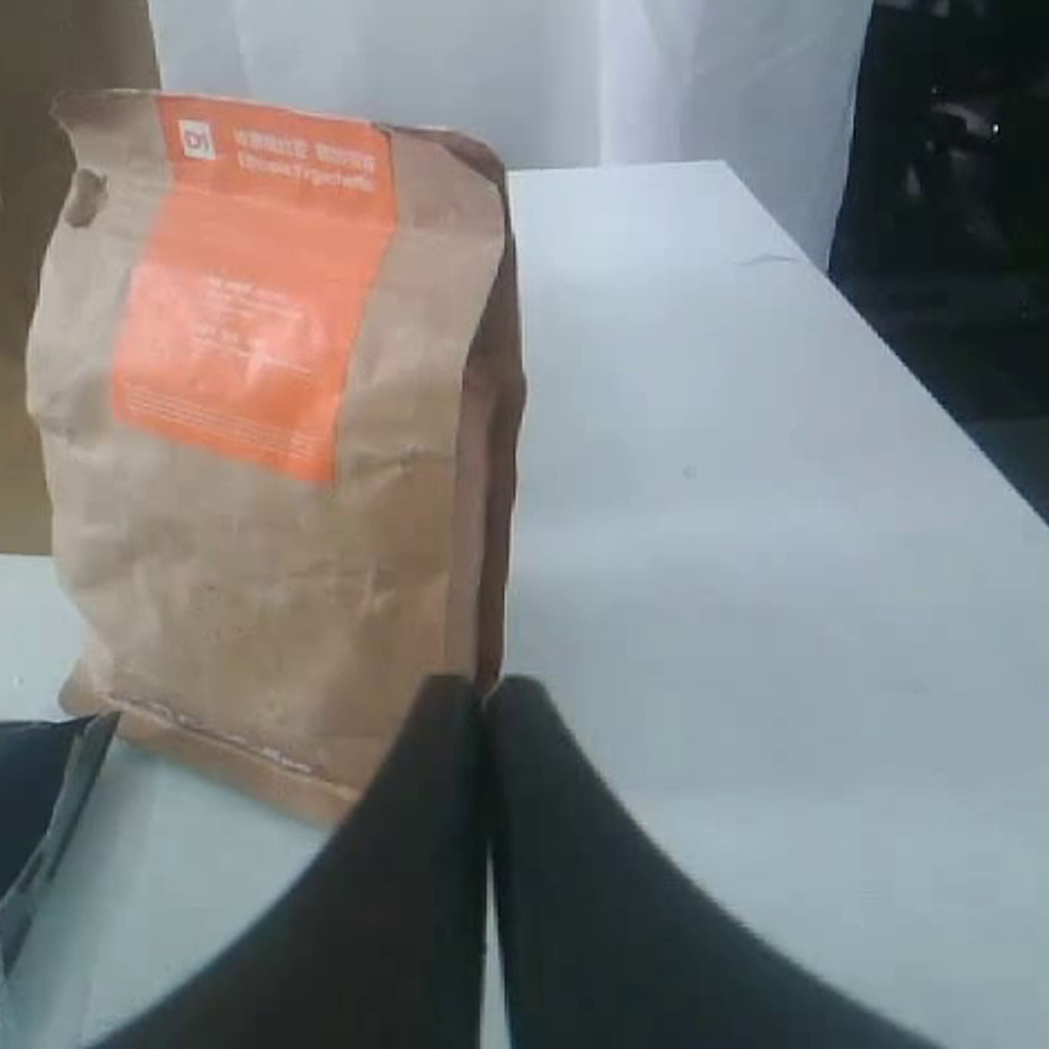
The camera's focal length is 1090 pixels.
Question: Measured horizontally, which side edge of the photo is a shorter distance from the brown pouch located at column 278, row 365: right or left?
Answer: left

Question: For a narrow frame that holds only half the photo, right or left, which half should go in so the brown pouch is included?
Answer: left

